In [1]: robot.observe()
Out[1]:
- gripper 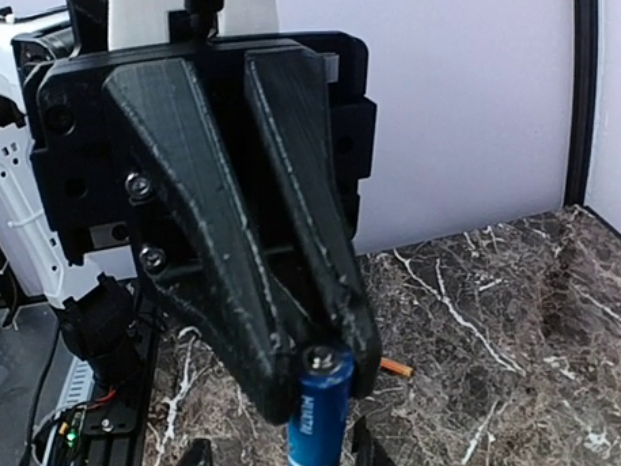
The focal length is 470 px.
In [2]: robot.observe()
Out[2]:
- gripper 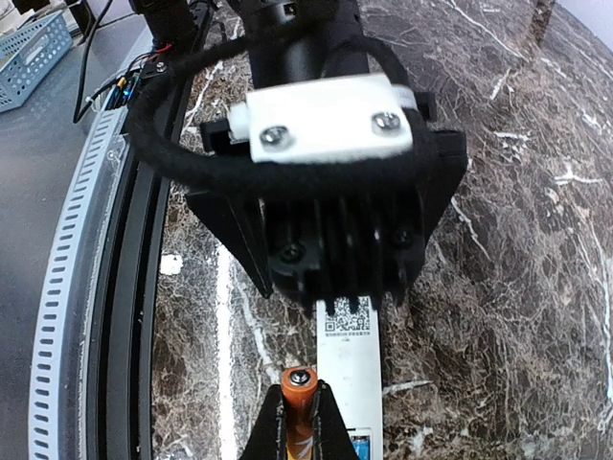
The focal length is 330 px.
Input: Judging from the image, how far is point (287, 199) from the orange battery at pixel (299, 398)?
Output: 0.057 m
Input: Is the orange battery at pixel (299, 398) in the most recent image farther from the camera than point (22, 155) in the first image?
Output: No
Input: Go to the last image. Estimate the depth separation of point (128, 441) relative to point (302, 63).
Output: 0.050 m
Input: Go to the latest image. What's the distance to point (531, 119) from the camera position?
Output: 0.266 m
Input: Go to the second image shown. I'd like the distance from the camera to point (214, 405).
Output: 0.182 m
